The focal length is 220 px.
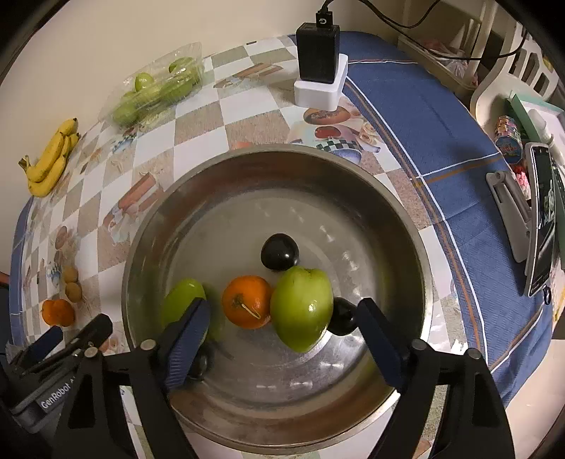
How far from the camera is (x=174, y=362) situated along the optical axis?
6.5cm

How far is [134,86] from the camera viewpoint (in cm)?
25.2

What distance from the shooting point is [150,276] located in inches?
6.44

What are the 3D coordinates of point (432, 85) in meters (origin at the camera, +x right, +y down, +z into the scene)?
(0.242, -0.252, 0.213)

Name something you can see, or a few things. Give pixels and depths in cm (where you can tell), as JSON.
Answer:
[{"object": "steel bowl", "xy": [396, 212], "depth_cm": 13.5}, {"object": "white block", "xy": [318, 95], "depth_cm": 19.3}, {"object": "stand", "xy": [511, 220]}]

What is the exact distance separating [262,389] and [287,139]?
230mm

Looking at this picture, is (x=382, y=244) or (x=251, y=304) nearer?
(x=251, y=304)

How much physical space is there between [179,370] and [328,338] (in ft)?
0.372

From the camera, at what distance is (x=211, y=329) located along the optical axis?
0.525 ft

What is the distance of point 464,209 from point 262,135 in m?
0.225

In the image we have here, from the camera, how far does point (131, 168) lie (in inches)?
8.82

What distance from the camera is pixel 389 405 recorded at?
0.324 feet

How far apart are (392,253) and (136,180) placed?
0.284 m

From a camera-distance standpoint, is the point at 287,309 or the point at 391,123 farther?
the point at 391,123

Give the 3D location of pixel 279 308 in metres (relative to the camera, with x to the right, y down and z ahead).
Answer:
(-0.001, 0.038, 0.123)

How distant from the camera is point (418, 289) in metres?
0.122

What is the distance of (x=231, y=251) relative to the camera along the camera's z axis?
175 mm

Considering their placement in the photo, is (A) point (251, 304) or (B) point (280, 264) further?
(B) point (280, 264)
